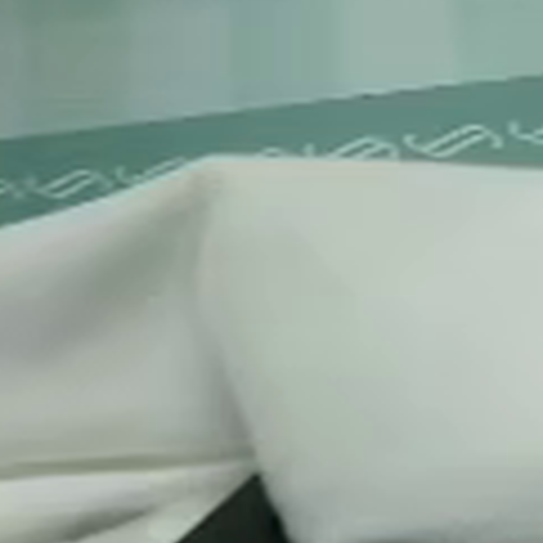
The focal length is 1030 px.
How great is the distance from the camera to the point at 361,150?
358 mm

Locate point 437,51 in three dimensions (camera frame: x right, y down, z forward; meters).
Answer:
(0.057, -0.076, 0.354)

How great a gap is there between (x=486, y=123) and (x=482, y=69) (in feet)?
0.062

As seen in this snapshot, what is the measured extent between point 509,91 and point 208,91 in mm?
106

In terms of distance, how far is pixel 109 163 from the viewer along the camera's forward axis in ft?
1.240

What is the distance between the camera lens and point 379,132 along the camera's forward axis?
35.7cm

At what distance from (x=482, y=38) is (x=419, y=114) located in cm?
3.3

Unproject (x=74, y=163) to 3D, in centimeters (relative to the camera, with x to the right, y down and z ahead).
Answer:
(-7.3, -4.0, 38.1)

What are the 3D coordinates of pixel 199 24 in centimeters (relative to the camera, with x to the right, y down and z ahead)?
(-2.6, -8.9, 37.4)

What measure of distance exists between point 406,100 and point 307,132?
3.6cm

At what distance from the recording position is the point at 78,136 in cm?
38.1

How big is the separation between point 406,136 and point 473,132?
0.023 metres

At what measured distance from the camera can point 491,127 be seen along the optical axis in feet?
1.141

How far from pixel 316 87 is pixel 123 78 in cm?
7.2

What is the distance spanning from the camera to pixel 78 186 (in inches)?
14.97

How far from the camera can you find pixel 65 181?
1.251 feet

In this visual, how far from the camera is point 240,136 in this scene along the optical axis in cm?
36.8

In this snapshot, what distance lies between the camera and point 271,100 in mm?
366
